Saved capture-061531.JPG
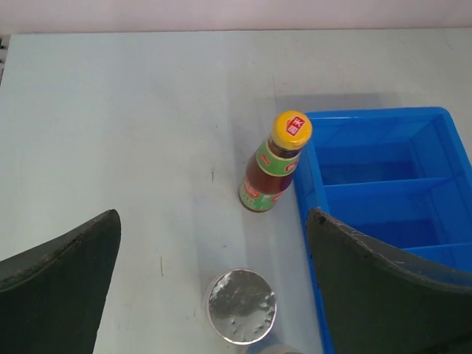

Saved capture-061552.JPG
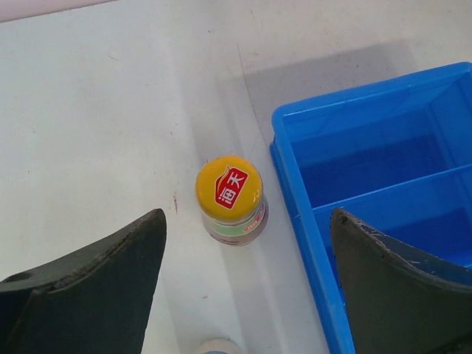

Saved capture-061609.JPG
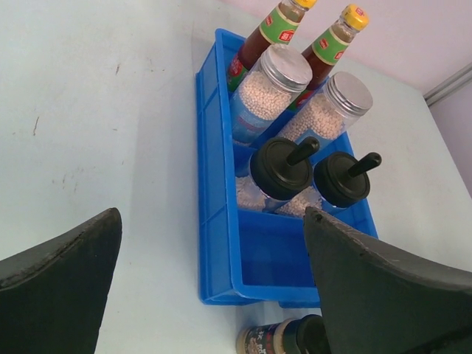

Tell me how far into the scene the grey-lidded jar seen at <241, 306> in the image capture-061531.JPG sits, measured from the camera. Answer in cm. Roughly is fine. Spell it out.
twenty-five centimetres
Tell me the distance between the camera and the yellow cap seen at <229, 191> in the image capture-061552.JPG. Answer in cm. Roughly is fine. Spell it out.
fifteen centimetres
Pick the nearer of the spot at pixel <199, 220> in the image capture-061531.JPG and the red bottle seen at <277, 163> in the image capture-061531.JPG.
the red bottle seen at <277, 163> in the image capture-061531.JPG
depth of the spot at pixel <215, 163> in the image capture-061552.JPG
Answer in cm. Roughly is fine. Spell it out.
sixteen centimetres
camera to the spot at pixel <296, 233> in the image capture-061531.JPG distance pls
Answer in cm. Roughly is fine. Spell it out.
forty-three centimetres
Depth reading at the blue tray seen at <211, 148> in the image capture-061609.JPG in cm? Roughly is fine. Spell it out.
thirty-eight centimetres
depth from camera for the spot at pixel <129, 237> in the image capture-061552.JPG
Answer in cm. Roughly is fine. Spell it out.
eleven centimetres
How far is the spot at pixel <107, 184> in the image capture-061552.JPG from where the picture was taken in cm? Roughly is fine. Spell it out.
thirty-five centimetres
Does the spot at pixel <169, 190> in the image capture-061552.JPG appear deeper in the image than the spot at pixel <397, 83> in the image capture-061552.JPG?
yes
